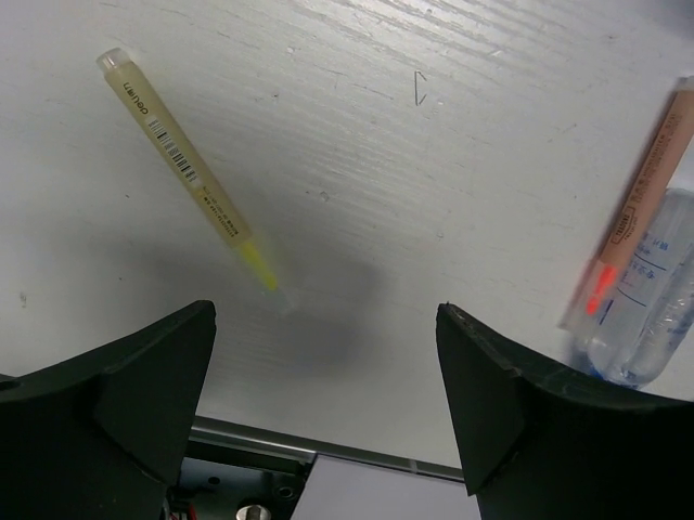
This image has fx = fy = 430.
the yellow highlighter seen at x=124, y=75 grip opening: 1.1 centimeters
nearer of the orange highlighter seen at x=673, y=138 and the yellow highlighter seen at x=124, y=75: The yellow highlighter
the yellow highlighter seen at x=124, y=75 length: 10.7 centimeters
